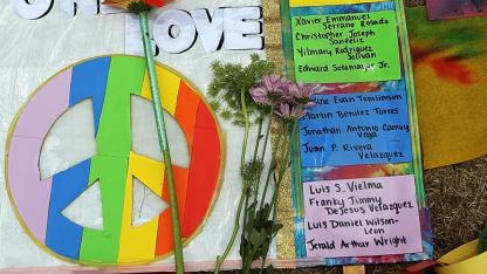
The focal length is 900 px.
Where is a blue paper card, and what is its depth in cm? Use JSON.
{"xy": [357, 129], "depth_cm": 112.7}
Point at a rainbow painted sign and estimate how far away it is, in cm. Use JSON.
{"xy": [111, 163], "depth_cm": 112.0}
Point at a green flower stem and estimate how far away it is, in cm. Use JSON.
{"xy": [166, 164], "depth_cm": 108.6}
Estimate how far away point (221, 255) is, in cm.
109.6
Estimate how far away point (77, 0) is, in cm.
115.3
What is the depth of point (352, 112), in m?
1.129
